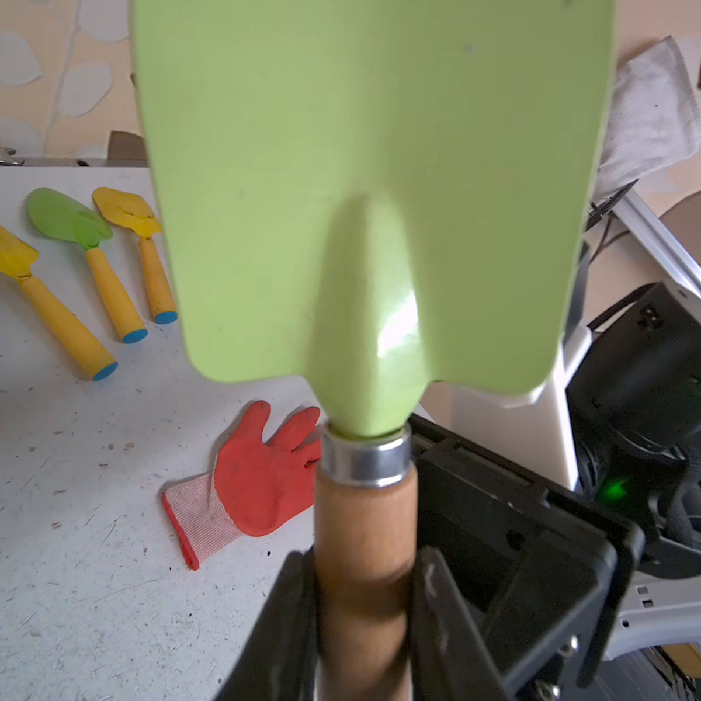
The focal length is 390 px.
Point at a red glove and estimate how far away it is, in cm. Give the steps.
Location: (257, 488)
Opposite edges: (174, 527), (306, 438)
Size in the image = sqrt((306 - 174)^2 + (527 - 438)^2) = 159 px
True size: about 16.8 cm
Distance = focal length * true size / size in the image = 390 * 16.8 / 159 = 41.2 cm
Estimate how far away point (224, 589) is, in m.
0.34
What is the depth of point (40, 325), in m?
0.37
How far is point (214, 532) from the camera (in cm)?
36.0
